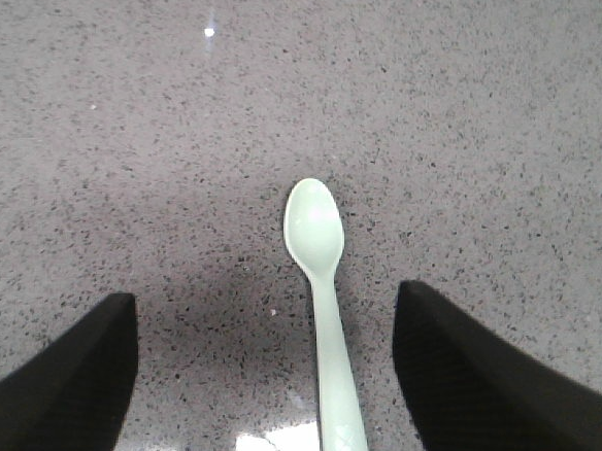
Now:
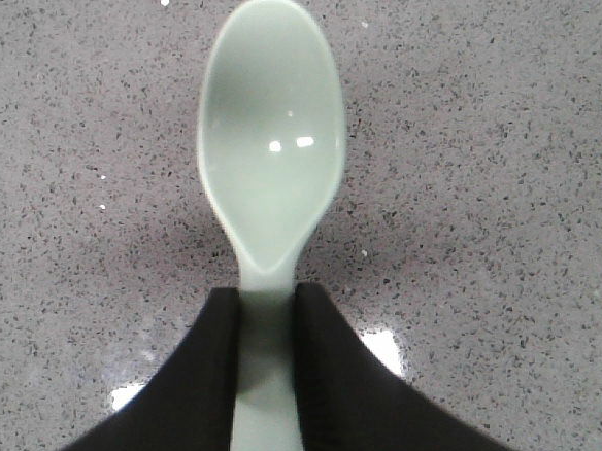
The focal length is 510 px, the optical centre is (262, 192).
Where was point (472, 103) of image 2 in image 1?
[473, 146]
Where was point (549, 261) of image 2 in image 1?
[544, 289]
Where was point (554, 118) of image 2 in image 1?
[542, 165]
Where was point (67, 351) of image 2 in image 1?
hidden
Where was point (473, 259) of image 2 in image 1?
[478, 284]
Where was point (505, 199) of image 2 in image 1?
[504, 231]
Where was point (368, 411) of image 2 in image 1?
on the gripper
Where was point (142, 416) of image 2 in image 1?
on the gripper
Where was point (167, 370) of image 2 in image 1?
on the gripper
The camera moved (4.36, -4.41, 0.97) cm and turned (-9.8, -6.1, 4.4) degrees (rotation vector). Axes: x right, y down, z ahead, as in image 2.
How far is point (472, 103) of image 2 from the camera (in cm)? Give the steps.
Same point in image 1: (473, 146)
Lens distortion: small
With the camera's turn undone = (473, 146) rotated by (9.8, 6.1, -4.4) degrees = (541, 31)
Parallax in y = 31 - 103 = -72 px
Pixels from centre = 31 - 192 = -161 px
Depth = (focal length * move down - pixels from centre * move ahead) / parallax = (510 * (-4.41) - (-161) * 0.97) / (-72) = (-2249.1 - (-156.17)) / (-72) = -2092.93 / (-72) = 29.1 cm
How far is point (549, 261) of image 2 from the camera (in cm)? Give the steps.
Same point in image 1: (544, 289)
Lens distortion: small
With the camera's turn undone = (544, 289) rotated by (9.8, 6.1, -4.4) degrees = (618, 179)
Parallax in y = 179 - 261 = -82 px
Pixels from centre = 179 - 192 = -13 px
Depth = (focal length * move down - pixels from centre * move ahead) / parallax = (510 * (-4.41) - (-13) * 0.97) / (-82) = (-2249.1 - (-12.61)) / (-82) = -2236.49 / (-82) = 27.3 cm
